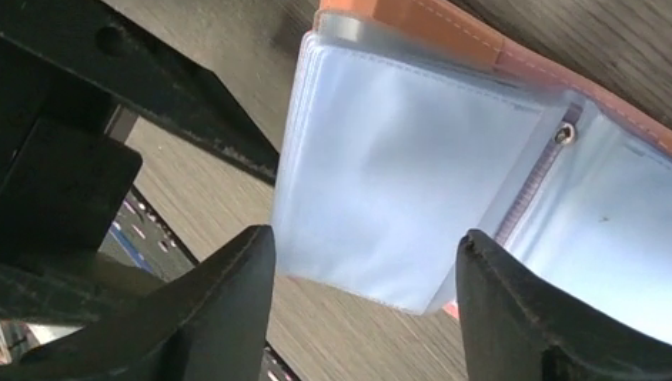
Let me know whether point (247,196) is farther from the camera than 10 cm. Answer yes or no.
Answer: yes
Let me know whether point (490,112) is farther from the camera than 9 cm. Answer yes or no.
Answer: yes
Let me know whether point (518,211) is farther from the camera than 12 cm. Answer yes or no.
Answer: yes
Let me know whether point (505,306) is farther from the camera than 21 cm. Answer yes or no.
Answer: no
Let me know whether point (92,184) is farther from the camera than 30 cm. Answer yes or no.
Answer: no
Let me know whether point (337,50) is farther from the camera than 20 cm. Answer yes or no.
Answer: no
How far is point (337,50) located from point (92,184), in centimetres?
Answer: 11
